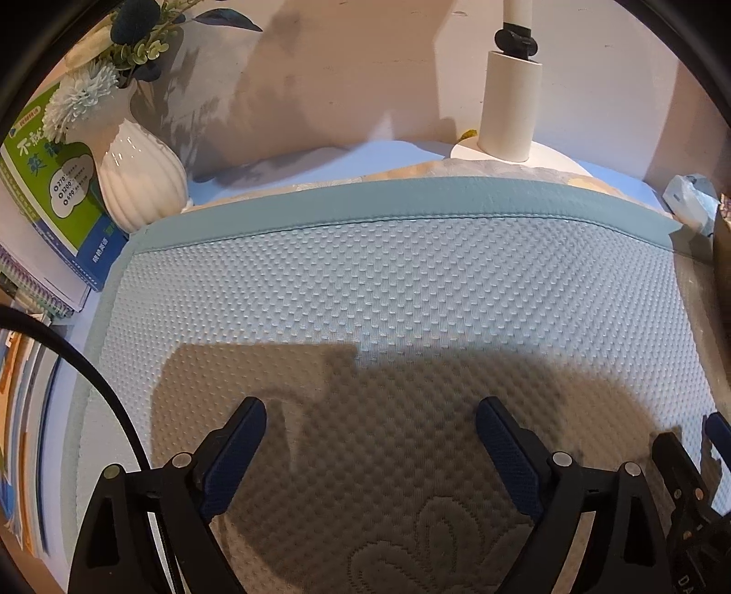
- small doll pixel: not in view
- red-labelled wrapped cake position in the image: not in frame
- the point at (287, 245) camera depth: 17.3 cm
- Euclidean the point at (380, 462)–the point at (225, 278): 14.5 cm
